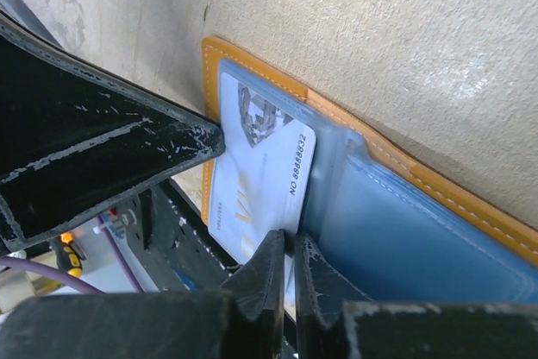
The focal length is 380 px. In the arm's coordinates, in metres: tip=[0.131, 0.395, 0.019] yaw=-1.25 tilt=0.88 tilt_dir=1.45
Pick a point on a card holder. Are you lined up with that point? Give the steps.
Card holder: pixel (427, 226)
Going straight down, the gripper lands at: (303, 234)
Error right in the image ≈ 0.052 m
Error up in the image ≈ 0.031 m
Image right, in the arm's axes = (cos(yaw), sin(yaw)) = (cos(-1.25), sin(-1.25)) = (0.315, -0.949)
Image up, in the arm's axes = (-sin(yaw), cos(yaw)) = (0.949, 0.315)
Move = error right · image right + error up · image up = 0.052 · (0.315, -0.949) + 0.031 · (0.949, 0.315) = (0.046, -0.040) m
Target = tip + move = (0.131, 0.395) + (0.046, -0.040) = (0.177, 0.355) m
Length of the move = √(0.046² + (-0.040)²) = 0.061 m
Lined up (within 0.02 m)? 0.061 ≥ 0.02, so no
